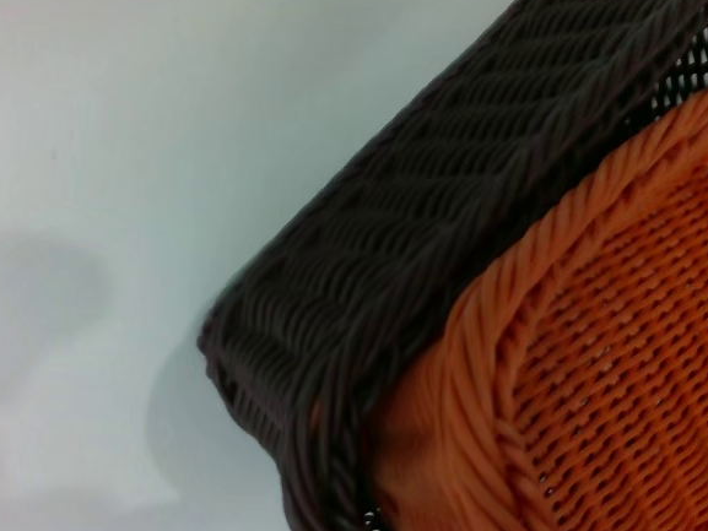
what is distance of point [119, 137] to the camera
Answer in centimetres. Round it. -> 23
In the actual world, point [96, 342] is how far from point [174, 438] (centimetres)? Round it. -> 5
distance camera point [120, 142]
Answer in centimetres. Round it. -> 23
